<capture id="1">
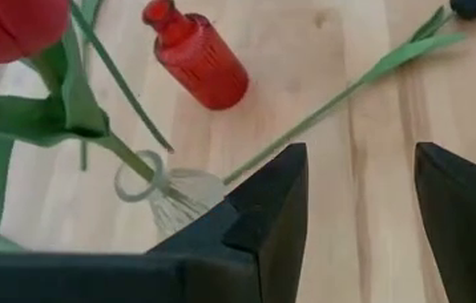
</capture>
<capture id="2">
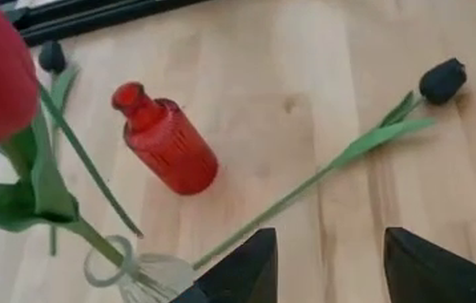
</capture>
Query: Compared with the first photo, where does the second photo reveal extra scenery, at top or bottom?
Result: top
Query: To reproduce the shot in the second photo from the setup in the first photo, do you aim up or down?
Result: up
